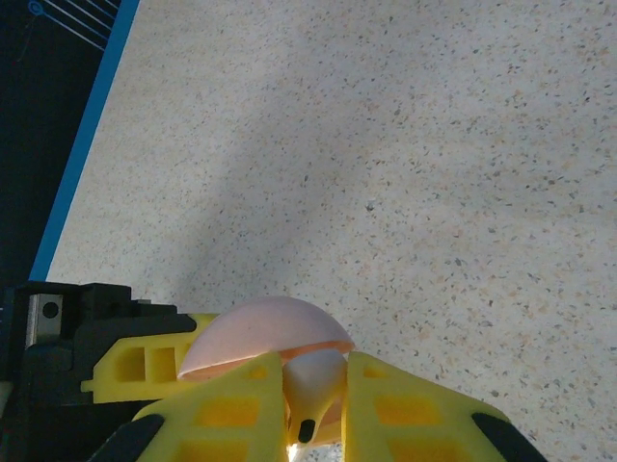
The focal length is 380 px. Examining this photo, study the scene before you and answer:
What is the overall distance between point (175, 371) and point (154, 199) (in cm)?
33.7

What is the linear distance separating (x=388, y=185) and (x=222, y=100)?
0.722 ft

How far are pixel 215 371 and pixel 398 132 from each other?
224mm

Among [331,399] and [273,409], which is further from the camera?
[331,399]

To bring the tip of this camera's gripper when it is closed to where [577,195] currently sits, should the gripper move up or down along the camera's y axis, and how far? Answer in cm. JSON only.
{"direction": "up", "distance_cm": 5.6}

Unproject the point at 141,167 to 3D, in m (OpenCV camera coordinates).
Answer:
(-0.201, -0.080, 0.449)

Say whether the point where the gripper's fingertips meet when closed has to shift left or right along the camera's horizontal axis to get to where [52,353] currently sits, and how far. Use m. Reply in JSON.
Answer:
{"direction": "left", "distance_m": 0.084}

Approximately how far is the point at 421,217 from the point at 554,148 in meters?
0.083

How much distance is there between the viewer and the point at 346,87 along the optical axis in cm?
30.5

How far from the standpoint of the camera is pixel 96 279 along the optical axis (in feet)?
1.465

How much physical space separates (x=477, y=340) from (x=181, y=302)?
0.259m

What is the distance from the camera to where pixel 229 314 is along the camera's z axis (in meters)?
0.099

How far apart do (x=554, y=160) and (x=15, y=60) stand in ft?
2.178

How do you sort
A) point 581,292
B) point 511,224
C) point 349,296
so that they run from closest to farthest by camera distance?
point 581,292 < point 511,224 < point 349,296

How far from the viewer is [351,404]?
2.64 inches

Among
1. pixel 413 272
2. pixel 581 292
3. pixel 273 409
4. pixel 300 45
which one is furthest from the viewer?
pixel 300 45

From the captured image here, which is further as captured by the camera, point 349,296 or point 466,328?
point 349,296

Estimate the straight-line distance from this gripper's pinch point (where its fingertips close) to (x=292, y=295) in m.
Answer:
0.196

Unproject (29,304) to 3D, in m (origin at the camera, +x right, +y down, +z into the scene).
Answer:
(-0.102, 0.025, 0.136)

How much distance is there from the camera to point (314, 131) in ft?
1.026

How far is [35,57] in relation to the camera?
0.540m

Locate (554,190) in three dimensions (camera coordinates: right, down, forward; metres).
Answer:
(0.136, -0.025, 0.208)

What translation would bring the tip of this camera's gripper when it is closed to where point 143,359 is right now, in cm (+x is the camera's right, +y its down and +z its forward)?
(-5.6, 0.6, 2.9)

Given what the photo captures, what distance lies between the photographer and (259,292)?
306mm

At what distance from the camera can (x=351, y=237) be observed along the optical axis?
272 millimetres

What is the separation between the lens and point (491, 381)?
0.204 metres
